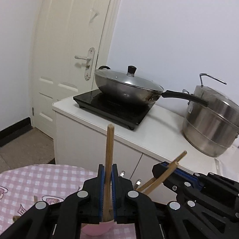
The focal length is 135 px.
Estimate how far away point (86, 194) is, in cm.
7.8
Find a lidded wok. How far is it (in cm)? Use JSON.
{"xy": [128, 89], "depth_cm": 46.0}
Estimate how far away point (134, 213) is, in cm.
6.8
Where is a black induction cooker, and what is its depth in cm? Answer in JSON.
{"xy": [113, 108], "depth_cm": 49.4}
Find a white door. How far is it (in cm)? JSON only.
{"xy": [71, 65], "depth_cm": 95.7}
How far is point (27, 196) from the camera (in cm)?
25.9
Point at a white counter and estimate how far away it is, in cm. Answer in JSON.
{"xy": [150, 139], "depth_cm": 44.7}
